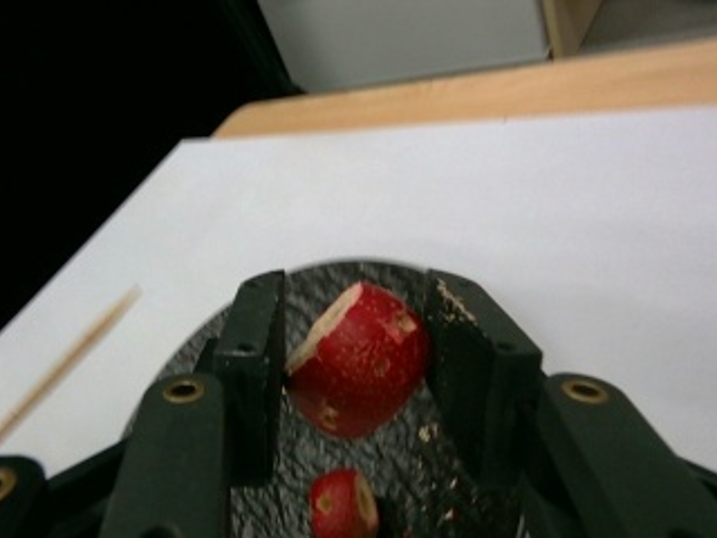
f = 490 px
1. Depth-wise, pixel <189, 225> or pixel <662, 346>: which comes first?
pixel <662, 346>
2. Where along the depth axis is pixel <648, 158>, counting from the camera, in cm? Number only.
26.3
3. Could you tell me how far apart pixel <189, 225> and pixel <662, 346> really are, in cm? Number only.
37.2
